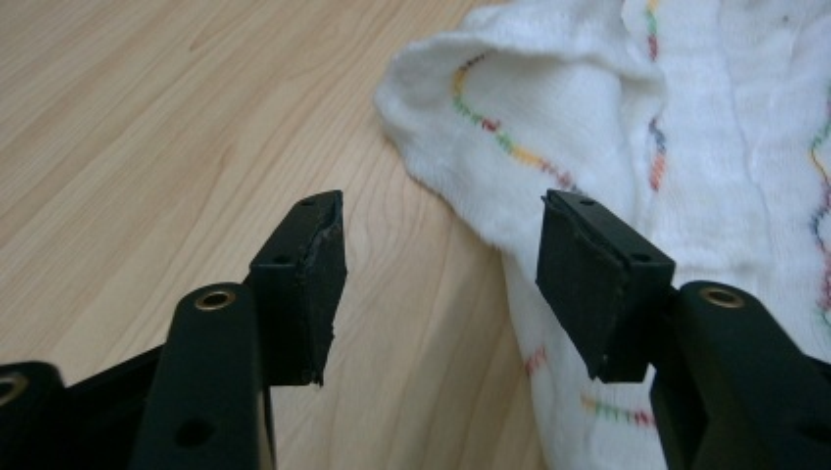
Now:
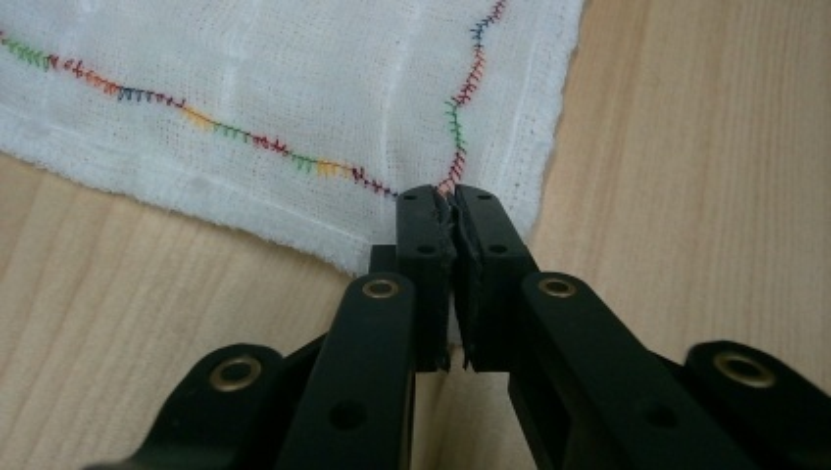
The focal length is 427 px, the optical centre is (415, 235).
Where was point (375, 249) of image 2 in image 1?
on the gripper
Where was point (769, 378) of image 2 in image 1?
on the gripper
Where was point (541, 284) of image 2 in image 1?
on the gripper
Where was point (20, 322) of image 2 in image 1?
out of view
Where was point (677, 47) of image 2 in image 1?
out of view
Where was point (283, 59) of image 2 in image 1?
hidden
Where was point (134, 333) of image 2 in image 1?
out of view
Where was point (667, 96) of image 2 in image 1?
out of view
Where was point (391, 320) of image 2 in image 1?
on the gripper
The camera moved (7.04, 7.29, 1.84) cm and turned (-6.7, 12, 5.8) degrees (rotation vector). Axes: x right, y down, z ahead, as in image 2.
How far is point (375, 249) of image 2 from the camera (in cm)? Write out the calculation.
Match in image 1: it moves with the camera, so can't triangulate
Depth by eye ≈ 9.5 cm
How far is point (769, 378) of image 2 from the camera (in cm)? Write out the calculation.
Match in image 1: it moves with the camera, so can't triangulate
Depth by eye ≈ 5.7 cm
